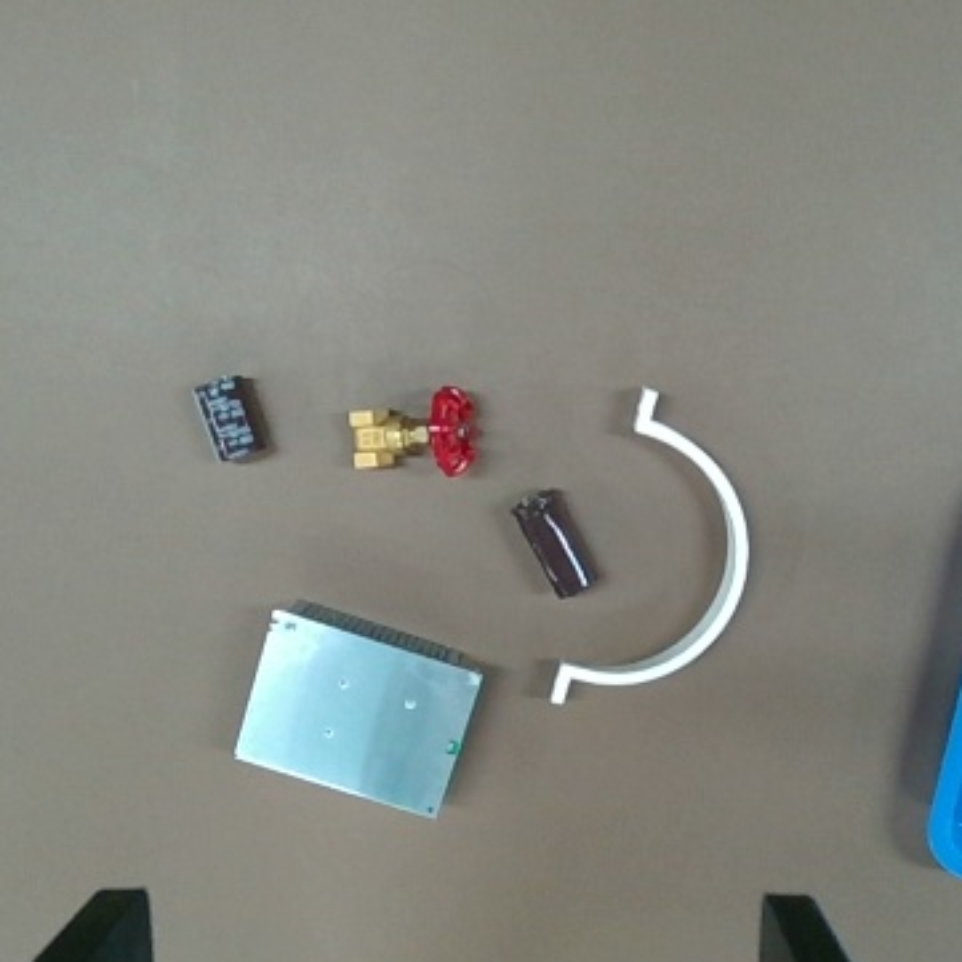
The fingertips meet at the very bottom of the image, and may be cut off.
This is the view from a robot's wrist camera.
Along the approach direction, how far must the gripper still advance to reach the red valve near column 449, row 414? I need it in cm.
It's 43.5 centimetres.
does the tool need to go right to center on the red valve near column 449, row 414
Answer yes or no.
no
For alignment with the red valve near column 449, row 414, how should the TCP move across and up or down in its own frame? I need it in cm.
Go 3.1 centimetres left and 10.7 centimetres up.
